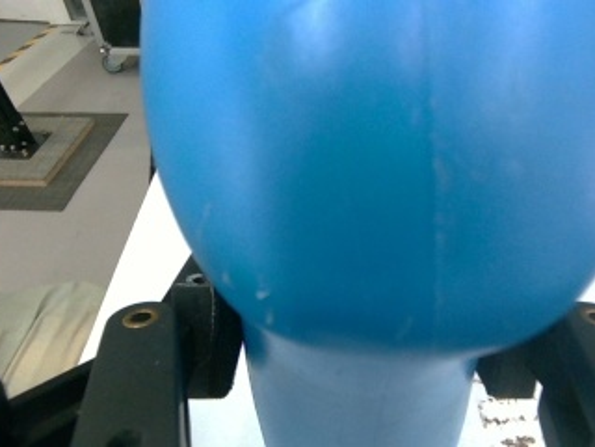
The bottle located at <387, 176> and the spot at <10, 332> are 17.5 in apart.
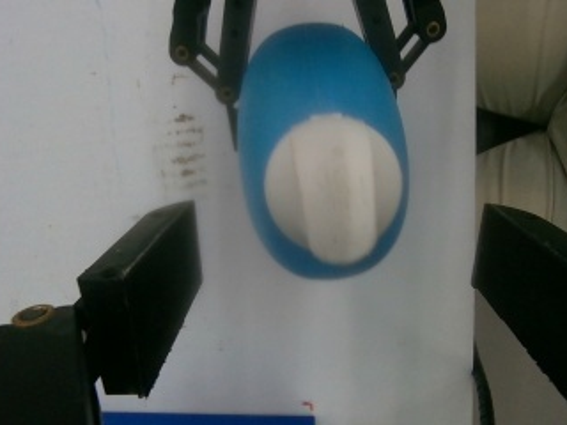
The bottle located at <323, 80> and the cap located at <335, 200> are 1.6 in apart.
